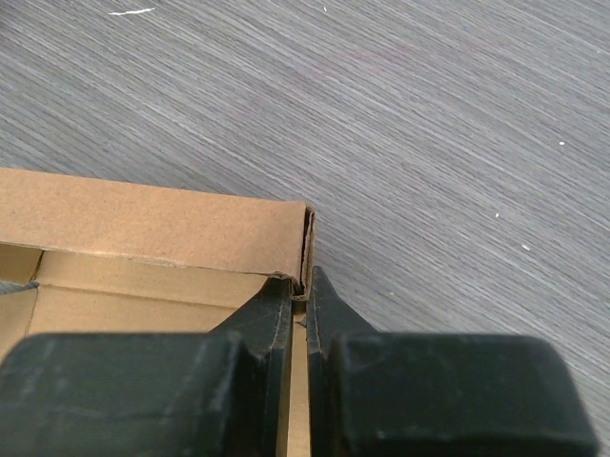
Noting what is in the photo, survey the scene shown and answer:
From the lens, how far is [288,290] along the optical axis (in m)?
0.114

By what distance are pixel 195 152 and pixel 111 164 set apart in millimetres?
45

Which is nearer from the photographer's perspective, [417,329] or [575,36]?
[417,329]

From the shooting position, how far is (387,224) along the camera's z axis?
192 millimetres

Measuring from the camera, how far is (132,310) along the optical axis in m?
0.176

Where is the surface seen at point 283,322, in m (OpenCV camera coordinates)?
(-0.006, 0.024, 0.094)

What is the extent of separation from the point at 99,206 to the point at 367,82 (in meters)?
0.159

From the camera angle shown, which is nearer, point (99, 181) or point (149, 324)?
point (99, 181)

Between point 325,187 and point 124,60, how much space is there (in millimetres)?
135

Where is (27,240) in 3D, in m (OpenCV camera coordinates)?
(-0.072, 0.003, 0.096)

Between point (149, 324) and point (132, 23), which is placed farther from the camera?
point (132, 23)

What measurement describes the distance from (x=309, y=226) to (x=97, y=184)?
0.061 m

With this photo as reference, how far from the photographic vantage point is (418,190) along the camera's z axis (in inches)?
7.72

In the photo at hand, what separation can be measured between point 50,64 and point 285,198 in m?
0.154

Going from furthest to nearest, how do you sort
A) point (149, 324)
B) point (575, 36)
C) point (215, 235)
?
point (575, 36) → point (149, 324) → point (215, 235)

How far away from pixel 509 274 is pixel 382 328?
0.233 feet

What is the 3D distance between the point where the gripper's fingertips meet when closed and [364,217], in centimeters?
5.9

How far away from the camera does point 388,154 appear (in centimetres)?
20.0

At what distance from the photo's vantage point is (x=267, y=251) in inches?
3.87

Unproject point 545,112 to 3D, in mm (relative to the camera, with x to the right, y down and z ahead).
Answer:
(134, -65, 206)

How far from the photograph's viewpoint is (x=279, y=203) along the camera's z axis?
0.105m

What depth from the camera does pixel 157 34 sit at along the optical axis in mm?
212

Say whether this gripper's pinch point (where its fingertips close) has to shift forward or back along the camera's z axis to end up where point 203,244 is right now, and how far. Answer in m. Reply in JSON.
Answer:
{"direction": "back", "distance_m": 0.051}

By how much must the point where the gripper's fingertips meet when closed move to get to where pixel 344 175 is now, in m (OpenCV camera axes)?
(0.023, -0.046, 0.048)

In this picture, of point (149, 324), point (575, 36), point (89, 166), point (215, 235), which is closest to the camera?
point (215, 235)

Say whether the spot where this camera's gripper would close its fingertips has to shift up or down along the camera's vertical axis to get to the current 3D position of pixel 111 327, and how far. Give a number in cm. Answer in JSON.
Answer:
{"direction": "down", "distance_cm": 2.9}

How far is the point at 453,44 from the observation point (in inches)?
8.43
